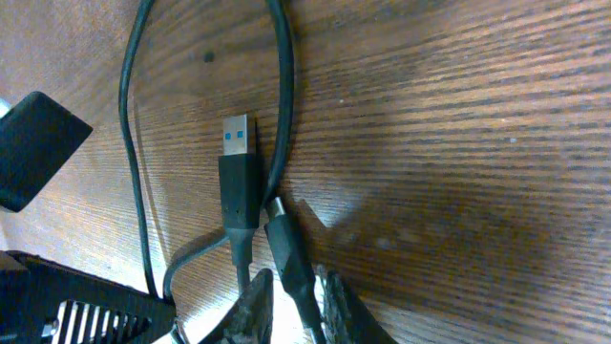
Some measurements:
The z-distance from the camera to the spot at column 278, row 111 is 0.099 m.
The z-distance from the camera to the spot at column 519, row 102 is 0.060 m.
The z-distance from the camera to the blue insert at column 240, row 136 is 0.105 m.
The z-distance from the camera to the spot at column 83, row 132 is 0.140 m.
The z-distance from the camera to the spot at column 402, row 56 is 0.072 m.
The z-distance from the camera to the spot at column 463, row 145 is 0.068 m.
